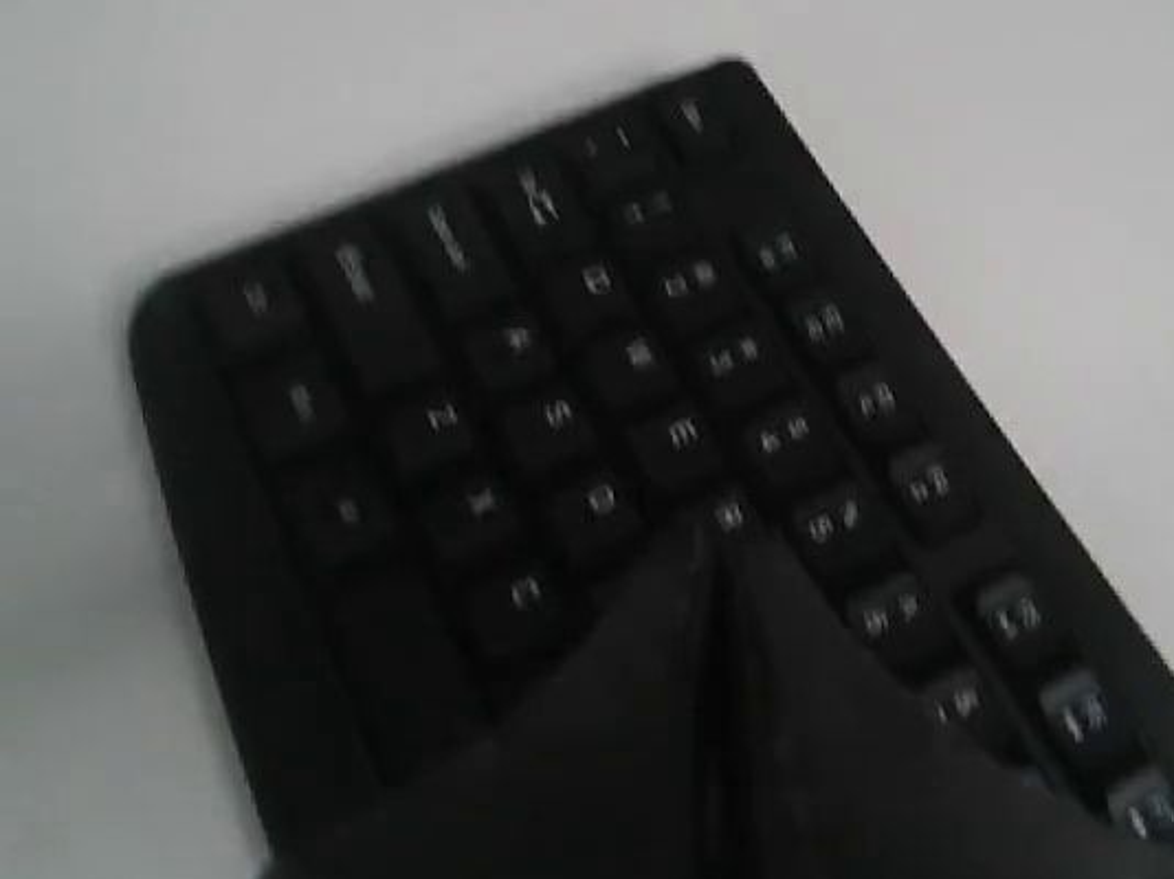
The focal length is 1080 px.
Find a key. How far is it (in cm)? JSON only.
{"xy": [379, 328], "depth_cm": 20.7}
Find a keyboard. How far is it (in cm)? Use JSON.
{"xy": [432, 405], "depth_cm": 20.1}
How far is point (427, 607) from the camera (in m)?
0.19
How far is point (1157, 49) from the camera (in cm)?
27.2
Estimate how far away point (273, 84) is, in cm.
25.1
